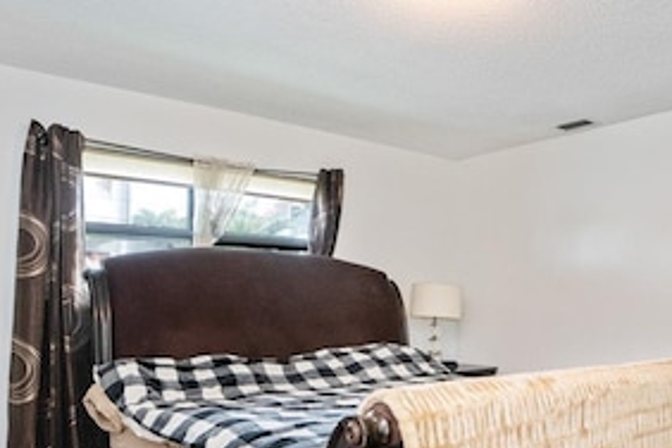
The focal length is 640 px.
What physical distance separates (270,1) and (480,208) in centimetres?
298

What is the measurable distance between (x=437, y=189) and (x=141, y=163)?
2.36 meters

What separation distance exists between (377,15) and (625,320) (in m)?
2.57

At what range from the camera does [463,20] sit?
9.20ft

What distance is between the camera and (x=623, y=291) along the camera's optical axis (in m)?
4.02

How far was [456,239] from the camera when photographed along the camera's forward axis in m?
5.39

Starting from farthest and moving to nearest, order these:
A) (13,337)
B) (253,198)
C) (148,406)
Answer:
1. (253,198)
2. (13,337)
3. (148,406)

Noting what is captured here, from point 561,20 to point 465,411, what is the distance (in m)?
1.86

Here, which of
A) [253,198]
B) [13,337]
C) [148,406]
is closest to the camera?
[148,406]

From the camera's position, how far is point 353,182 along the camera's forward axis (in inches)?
191

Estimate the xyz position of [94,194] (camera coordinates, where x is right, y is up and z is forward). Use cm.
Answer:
(-132, 14, 391)

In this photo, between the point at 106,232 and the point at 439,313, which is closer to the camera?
the point at 106,232

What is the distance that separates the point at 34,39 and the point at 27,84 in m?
0.52

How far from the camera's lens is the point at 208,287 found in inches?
147

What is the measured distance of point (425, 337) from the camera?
16.9 ft

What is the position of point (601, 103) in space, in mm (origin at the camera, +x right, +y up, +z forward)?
(1632, 726, 3805)

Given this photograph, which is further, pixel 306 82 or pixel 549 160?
pixel 549 160

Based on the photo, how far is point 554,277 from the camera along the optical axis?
451cm

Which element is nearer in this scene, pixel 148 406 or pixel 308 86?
pixel 148 406

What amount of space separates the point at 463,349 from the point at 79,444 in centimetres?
297

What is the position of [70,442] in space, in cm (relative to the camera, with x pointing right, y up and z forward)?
(-135, -115, 346)

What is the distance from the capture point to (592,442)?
1926 millimetres

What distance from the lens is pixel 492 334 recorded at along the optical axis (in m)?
4.96
